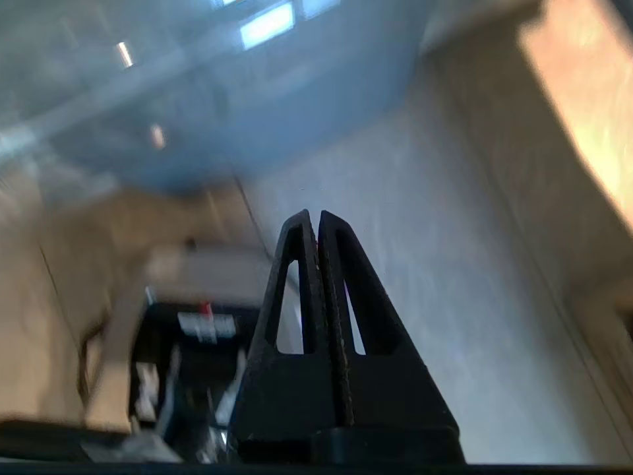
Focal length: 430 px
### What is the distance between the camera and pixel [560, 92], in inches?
It's about 44.1 in away.

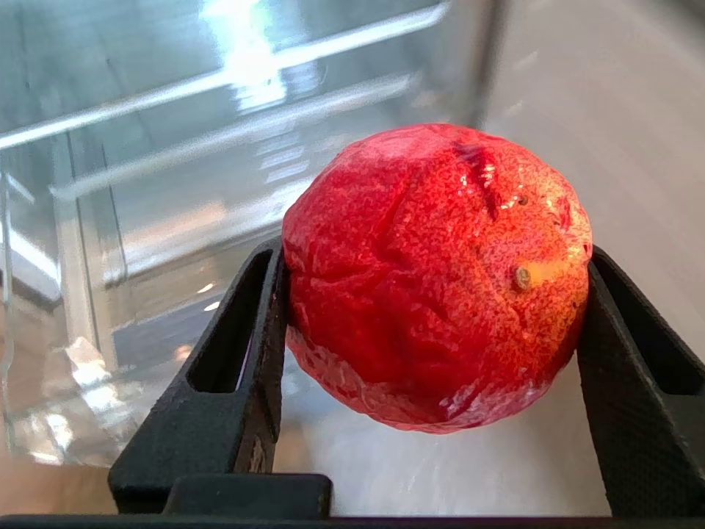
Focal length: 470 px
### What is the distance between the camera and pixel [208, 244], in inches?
It's about 23.4 in away.

